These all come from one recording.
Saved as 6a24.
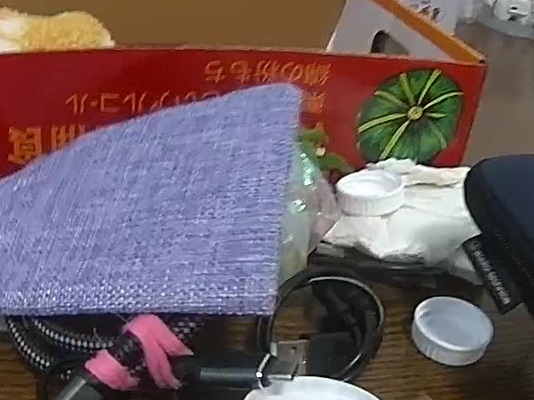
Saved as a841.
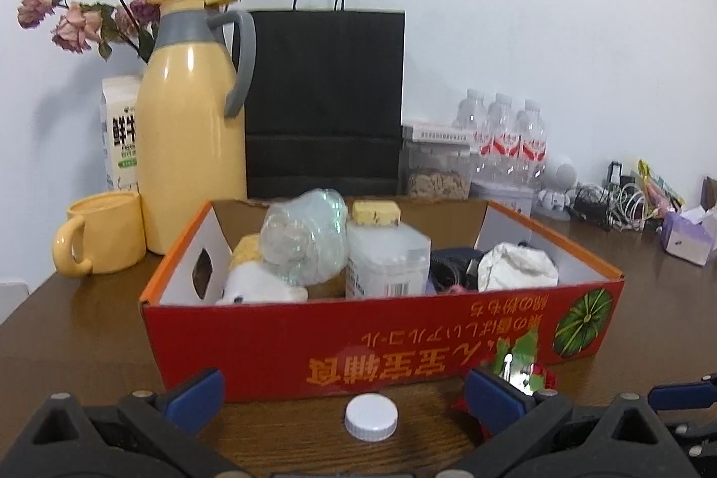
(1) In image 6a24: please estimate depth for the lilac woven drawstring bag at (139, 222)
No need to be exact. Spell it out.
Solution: eight inches
